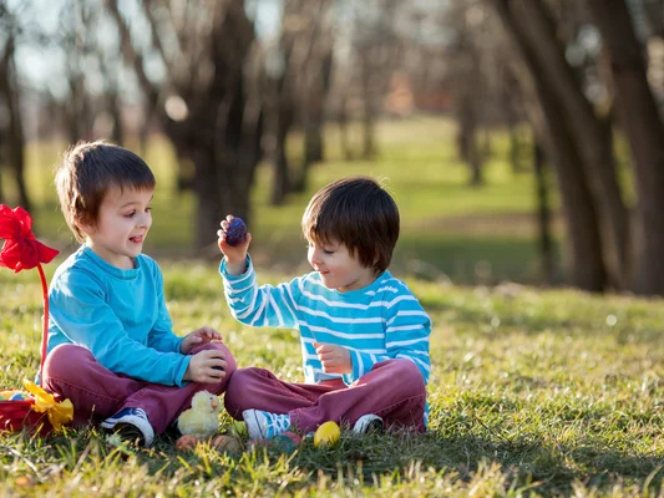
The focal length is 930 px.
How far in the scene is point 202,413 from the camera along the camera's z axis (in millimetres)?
3339

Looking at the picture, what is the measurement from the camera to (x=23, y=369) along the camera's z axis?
13.8ft

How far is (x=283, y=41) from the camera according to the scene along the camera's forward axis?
1611cm

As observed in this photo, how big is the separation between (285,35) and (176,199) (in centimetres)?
1378

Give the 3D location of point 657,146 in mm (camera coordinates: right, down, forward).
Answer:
(3824, -1209, 10906)

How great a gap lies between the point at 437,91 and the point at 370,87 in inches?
145

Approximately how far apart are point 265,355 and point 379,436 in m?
1.83

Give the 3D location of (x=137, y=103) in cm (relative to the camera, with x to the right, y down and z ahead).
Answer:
(-483, -360, 2301)

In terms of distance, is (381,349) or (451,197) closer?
(381,349)

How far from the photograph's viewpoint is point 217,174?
12.8m

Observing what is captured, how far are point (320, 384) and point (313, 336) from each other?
0.19m

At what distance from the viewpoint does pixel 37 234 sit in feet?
57.8

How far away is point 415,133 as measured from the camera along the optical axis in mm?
45415

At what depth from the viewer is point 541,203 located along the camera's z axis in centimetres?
1624

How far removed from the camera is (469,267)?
17.4 meters

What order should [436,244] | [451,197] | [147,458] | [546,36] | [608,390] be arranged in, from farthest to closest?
1. [451,197]
2. [436,244]
3. [546,36]
4. [608,390]
5. [147,458]

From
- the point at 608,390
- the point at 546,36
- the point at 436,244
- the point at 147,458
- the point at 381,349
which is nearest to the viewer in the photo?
the point at 147,458

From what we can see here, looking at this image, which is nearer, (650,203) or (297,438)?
(297,438)

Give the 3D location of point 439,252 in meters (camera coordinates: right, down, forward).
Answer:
(2.26, 0.07, 19.52)

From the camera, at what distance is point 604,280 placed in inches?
489

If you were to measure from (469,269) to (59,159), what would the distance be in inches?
541

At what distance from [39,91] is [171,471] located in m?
24.1

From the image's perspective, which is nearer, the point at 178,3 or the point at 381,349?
the point at 381,349
